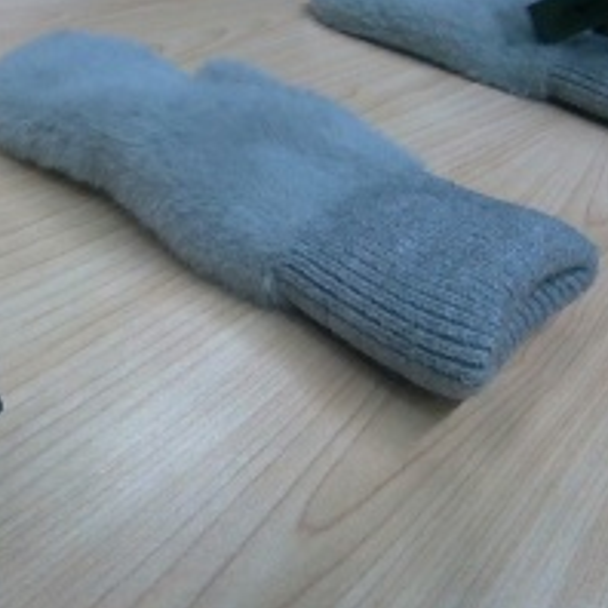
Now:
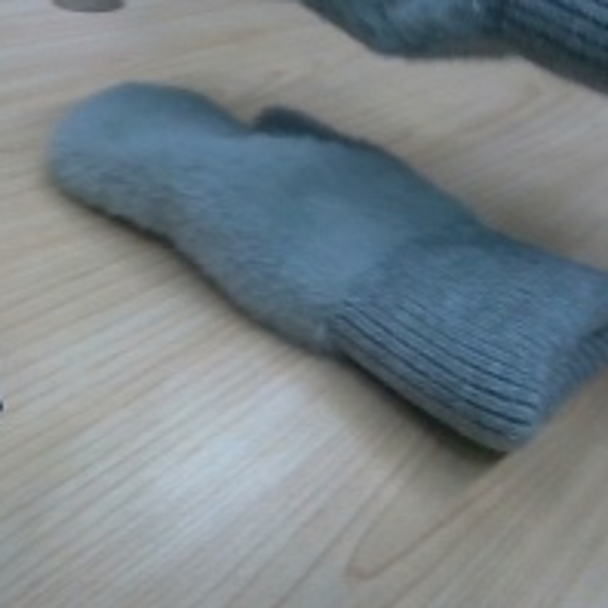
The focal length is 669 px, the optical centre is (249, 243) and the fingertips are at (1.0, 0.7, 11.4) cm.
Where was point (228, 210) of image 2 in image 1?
[169, 157]
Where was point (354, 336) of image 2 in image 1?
[303, 285]
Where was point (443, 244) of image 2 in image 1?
[393, 191]
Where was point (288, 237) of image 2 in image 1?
[232, 184]
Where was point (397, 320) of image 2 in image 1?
[348, 268]
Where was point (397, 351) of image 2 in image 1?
[348, 299]
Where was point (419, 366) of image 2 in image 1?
[370, 314]
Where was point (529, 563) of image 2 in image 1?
[484, 510]
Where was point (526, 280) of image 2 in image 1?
[479, 225]
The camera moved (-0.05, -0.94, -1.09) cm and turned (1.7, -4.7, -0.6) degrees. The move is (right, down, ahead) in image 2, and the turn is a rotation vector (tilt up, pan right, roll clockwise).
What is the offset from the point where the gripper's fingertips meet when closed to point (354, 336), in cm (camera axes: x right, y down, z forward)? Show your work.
In image 1: (303, 285)
Lens distortion: small
Without the rotation = (303, 285) rotated by (-1.7, 4.7, 0.6) degrees = (358, 306)
Shift in y = 306 - 336 = -30 px
Pixels from centre = 306 - 243 = 63 px
Depth = (focal length × move down - pixels from centre × move ahead) / shift = (669 × (-0.94) - 63 × (-1.09)) / (-30) = (-628.86 - (-68.67)) / (-30) = -560.19 / (-30) = 18.7 cm
Right of the camera = (x - centre x) × depth / focal length = (354 - 249) × 18.7 / 669 = 2.9 cm
Down from the camera = (y - centre y) × depth / focal length = (336 - 243) × 18.7 / 669 = 2.6 cm
Offset = (right, down, depth) - fingertips = (2.9, 2.6, 18.7) - (1.0, 0.7, 11.4) = (1.9, 1.9, 7.3) cm
Between the fingers? no
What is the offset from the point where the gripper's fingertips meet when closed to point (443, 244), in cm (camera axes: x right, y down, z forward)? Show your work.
In image 1: (393, 191)
Lens distortion: small
Without the rotation = (393, 191) rotated by (-1.7, 4.7, 0.6) degrees = (452, 212)
Shift in y = 212 - 244 = -32 px
Pixels from centre = 212 - 243 = -31 px
Depth = (focal length × move down - pixels from centre × move ahead) / shift = (669 × (-0.94) - (-31) × (-1.09)) / (-32) = (-628.86 - 33.79) / (-32) = -662.65 / (-32) = 20.7 cm
Right of the camera = (x - centre x) × depth / focal length = (443 - 249) × 20.7 / 669 = 6.0 cm
Down from the camera = (y - centre y) × depth / focal length = (244 - 243) × 20.7 / 669 = 0.0 cm
Offset = (right, down, depth) - fingertips = (6.0, 0.0, 20.7) - (1.0, 0.7, 11.4) = (5.0, -0.7, 9.3) cm
Between the fingers? no
